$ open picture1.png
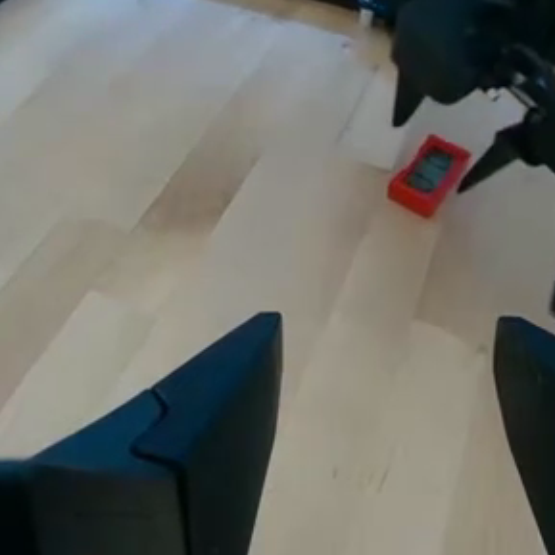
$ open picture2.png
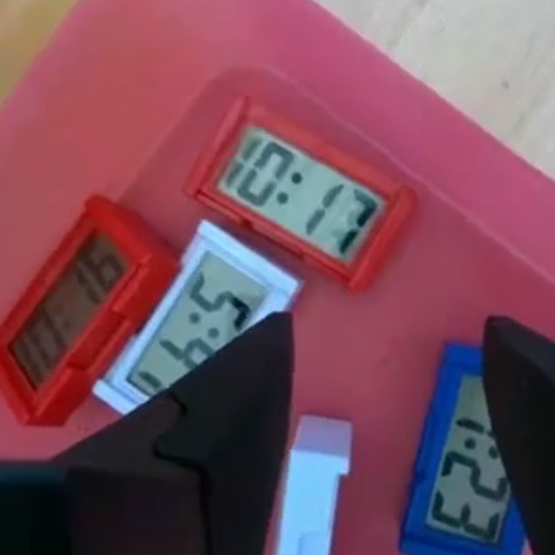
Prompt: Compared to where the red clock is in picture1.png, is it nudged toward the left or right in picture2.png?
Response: left

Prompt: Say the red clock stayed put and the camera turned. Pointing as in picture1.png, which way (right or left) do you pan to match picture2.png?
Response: right

